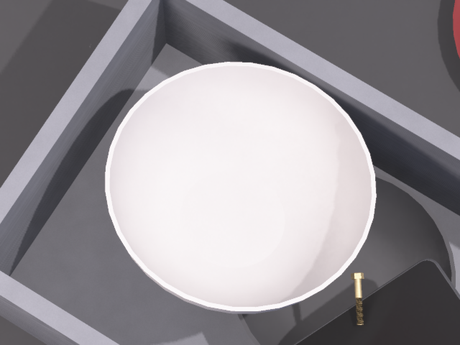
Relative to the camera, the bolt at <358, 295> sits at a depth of 1.17 m.
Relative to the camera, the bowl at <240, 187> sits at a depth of 1.22 m.
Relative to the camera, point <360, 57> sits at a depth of 1.31 m.
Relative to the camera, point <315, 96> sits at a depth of 1.19 m.
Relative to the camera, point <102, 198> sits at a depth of 1.27 m.
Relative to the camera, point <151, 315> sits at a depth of 1.25 m.
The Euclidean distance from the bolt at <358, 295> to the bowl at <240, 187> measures 0.12 m.
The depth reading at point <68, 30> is 1.31 m.
